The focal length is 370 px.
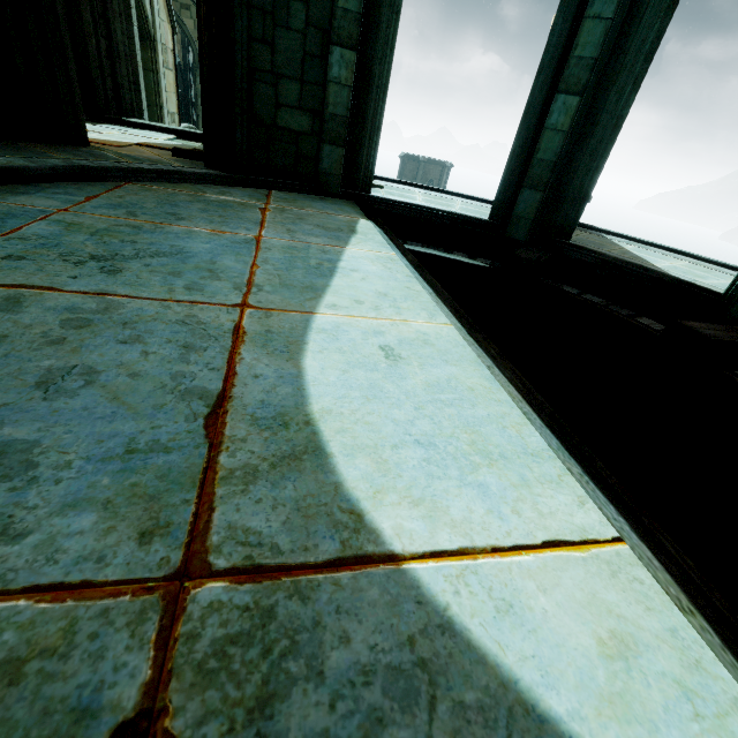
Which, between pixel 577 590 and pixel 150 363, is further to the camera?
pixel 150 363

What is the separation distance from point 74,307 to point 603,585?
8.31 feet

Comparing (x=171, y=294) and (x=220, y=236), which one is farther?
(x=220, y=236)

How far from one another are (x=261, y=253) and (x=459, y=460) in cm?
250

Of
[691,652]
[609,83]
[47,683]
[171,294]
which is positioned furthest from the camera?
[609,83]

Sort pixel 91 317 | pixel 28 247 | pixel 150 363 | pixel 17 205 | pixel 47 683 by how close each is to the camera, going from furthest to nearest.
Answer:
1. pixel 17 205
2. pixel 28 247
3. pixel 91 317
4. pixel 150 363
5. pixel 47 683

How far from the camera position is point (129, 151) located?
6.09 m

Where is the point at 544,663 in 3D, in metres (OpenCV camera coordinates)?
(0.43, 0.72, 0.90)

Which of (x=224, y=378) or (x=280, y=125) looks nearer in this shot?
(x=224, y=378)

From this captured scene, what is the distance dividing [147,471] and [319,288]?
1814 millimetres

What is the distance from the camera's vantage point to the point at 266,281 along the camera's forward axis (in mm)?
2621

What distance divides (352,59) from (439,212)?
2536mm

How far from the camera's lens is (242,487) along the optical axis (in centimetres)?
117

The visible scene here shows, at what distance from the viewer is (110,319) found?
1844mm

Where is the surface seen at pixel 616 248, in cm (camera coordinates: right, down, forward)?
(454, -221, 678)

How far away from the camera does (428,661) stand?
86 cm

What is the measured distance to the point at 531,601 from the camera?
1.03m

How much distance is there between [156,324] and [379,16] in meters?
5.97

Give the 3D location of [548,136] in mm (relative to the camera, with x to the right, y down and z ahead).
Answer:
(2585, -3350, 5320)

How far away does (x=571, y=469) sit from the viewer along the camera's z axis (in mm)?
1780

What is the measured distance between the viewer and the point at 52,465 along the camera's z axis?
3.66 ft

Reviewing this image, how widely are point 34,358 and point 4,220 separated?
2.06 meters

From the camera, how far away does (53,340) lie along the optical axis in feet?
5.32
